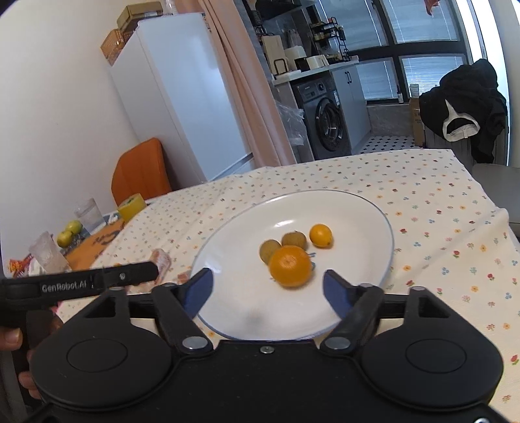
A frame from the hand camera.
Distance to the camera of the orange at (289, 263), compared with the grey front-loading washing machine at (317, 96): closer.
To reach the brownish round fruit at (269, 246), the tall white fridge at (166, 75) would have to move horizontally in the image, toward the right.
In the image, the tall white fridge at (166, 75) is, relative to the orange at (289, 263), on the left.
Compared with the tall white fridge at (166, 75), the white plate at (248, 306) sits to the right in the photo.
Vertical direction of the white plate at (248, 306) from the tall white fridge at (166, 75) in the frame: down
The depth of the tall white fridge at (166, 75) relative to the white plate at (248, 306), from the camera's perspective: farther.
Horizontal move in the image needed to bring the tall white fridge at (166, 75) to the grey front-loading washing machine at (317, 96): right.
